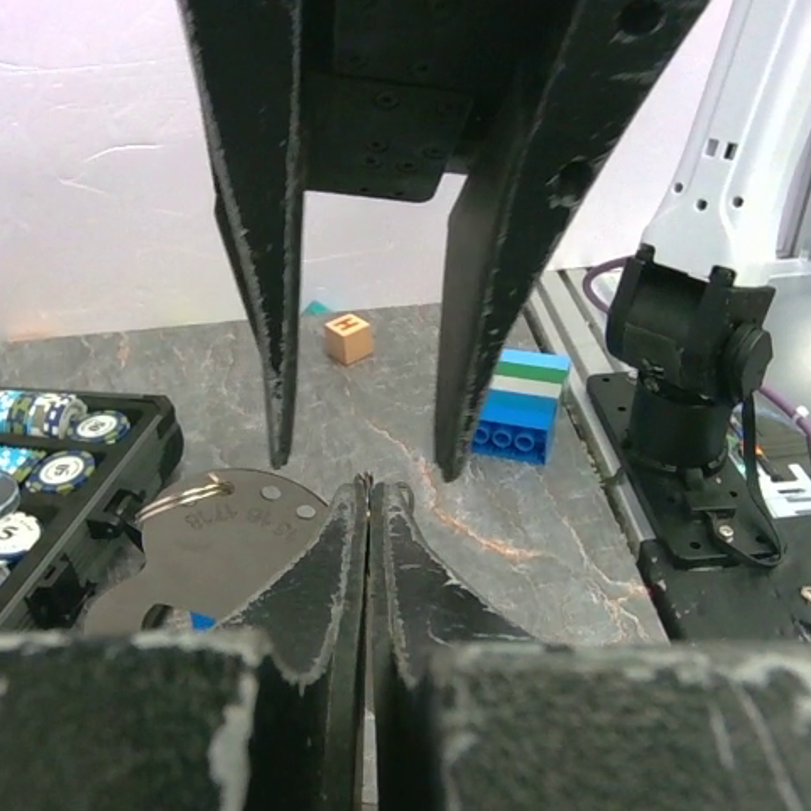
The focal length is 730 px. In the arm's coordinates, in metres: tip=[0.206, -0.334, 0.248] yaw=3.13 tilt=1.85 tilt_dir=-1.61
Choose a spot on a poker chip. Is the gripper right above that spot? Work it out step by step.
Poker chip: at (66, 468)
Where the gripper would land: below the image
Error right in the image ≈ -0.212 m
Error up in the image ≈ 0.243 m
Image right, in the arm's axes = (cos(yaw), sin(yaw)) = (cos(3.13), sin(3.13)) = (-1.000, 0.012)
Image up, in the arm's axes = (-sin(yaw), cos(yaw)) = (-0.012, -1.000)
Move = error right × image right + error up × image up = -0.212 × (-1.000, 0.012) + 0.243 × (-0.012, -1.000) = (0.209, -0.246) m
Target = tip + move = (0.206, -0.334) + (0.209, -0.246) = (0.415, -0.580) m
Distance to move = √(0.209² + (-0.246)²) = 0.323 m
Lined up (within 0.02 m)? 0.323 ≥ 0.02, so no
